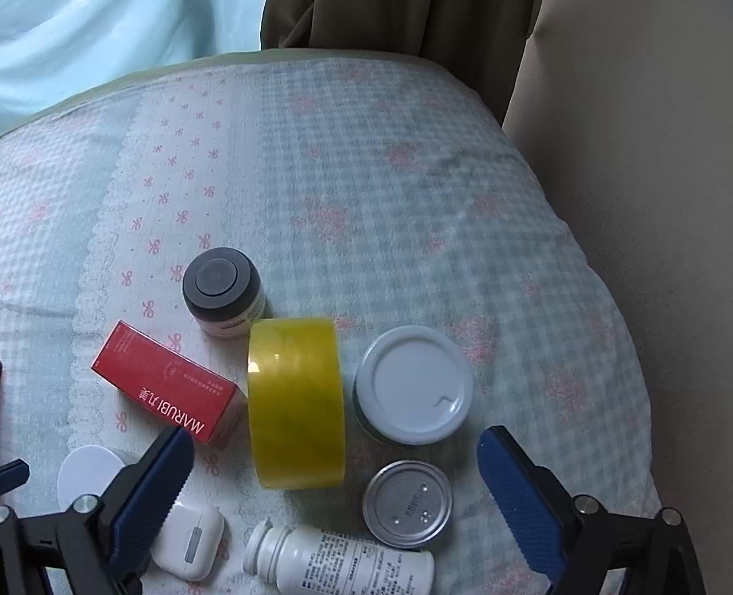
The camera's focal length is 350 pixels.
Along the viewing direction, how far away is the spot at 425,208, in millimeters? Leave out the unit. 323
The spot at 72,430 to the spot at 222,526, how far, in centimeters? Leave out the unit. 14.4
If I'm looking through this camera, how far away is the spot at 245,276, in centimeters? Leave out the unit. 21.9
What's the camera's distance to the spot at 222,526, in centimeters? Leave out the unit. 17.5
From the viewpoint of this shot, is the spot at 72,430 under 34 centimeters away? yes
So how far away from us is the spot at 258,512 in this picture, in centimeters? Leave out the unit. 18.9
